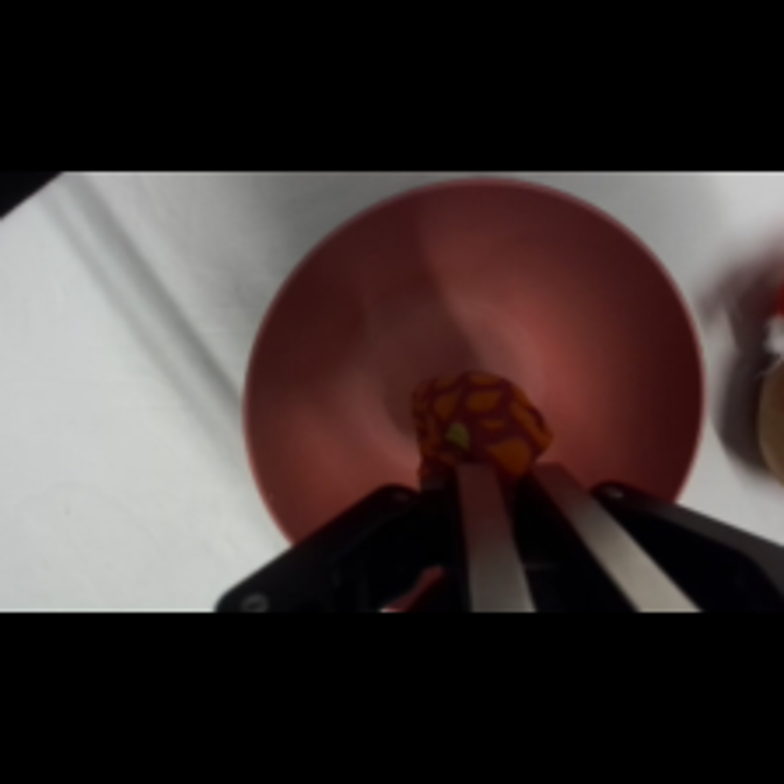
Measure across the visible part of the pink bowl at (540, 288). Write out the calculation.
Physical size ≈ 16.3 cm
Edge pixels: (250, 376), (692, 326)
Apparent size = sqrt((692 - 250)^2 + (376 - 326)^2) = 445 px
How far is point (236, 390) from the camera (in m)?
0.220
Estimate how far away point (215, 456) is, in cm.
22.8
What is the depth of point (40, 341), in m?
0.215
